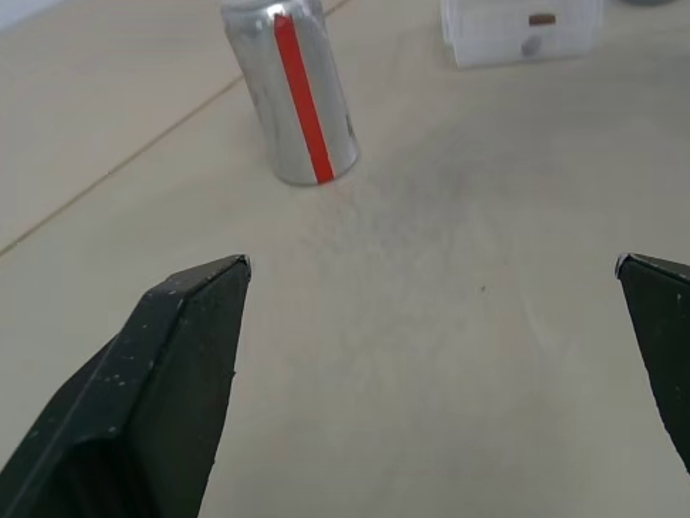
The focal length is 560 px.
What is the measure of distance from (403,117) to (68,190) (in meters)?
0.220

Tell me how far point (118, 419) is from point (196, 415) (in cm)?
1.6

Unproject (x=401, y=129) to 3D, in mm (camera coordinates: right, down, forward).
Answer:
(35, -79, 340)

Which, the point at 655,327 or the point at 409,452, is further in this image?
the point at 409,452

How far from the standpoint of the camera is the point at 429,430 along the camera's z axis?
0.658 ft

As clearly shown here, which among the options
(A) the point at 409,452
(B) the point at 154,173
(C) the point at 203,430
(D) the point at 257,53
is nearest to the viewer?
(C) the point at 203,430

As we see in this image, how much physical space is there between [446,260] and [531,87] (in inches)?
5.99

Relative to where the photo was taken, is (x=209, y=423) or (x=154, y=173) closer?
(x=209, y=423)

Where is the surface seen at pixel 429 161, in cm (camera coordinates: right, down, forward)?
(4.8, -5.5, 31.2)

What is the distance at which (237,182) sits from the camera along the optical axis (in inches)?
13.28

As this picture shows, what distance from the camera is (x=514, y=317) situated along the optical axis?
0.746 feet

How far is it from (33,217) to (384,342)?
25.1 cm

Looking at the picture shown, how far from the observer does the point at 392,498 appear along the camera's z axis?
0.604 ft

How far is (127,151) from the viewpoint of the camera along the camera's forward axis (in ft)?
1.271

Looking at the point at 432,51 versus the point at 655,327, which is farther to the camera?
the point at 432,51

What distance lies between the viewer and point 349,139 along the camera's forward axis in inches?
12.49

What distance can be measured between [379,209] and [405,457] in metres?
0.137

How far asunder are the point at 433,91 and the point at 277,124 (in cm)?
12.0

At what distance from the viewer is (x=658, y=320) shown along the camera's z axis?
0.088m

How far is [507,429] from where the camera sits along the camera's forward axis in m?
0.193

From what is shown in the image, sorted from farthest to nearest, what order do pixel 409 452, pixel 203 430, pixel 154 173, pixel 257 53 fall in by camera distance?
pixel 154 173 → pixel 257 53 → pixel 409 452 → pixel 203 430

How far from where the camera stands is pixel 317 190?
0.316 meters

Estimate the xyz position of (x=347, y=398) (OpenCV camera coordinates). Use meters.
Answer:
(0.001, 0.054, 0.219)
